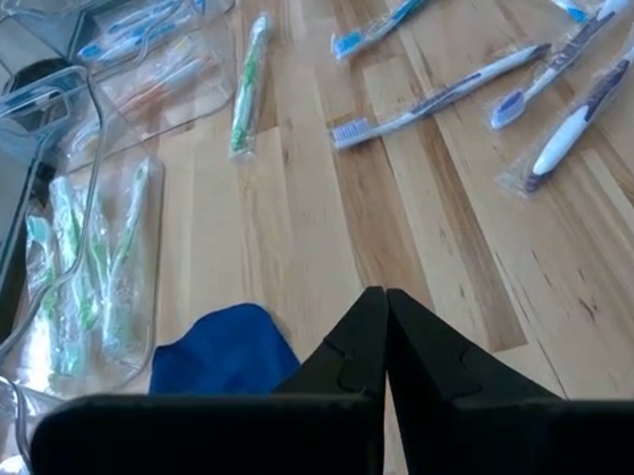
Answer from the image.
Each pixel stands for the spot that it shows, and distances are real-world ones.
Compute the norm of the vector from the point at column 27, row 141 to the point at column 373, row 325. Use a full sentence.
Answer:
The straight-line distance between the point at column 27, row 141 and the point at column 373, row 325 is 47.3 centimetres.
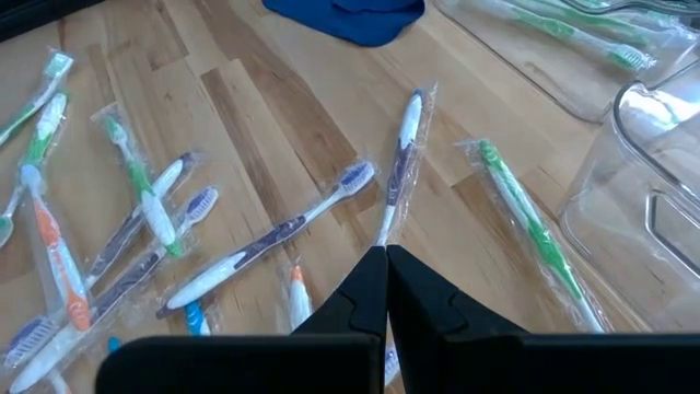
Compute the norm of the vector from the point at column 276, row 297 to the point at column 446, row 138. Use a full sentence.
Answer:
The straight-line distance between the point at column 276, row 297 and the point at column 446, row 138 is 18.2 centimetres.
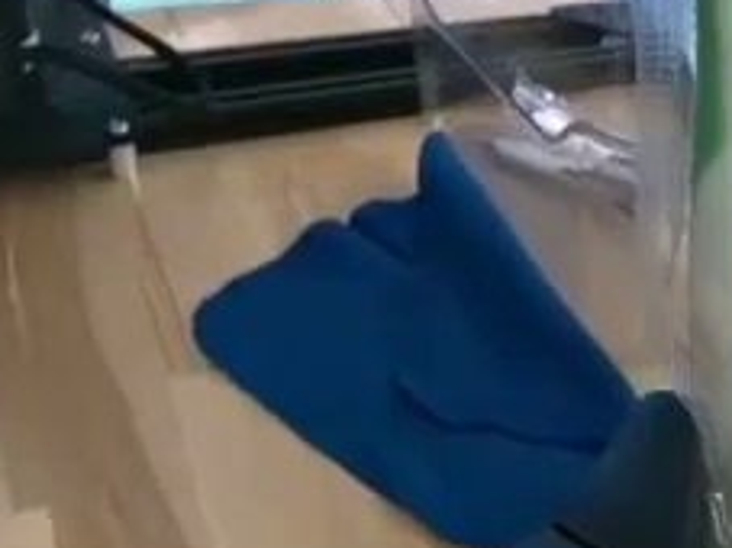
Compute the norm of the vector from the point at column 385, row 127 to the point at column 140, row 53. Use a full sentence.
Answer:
The straight-line distance between the point at column 385, row 127 and the point at column 140, row 53 is 13.2 centimetres.
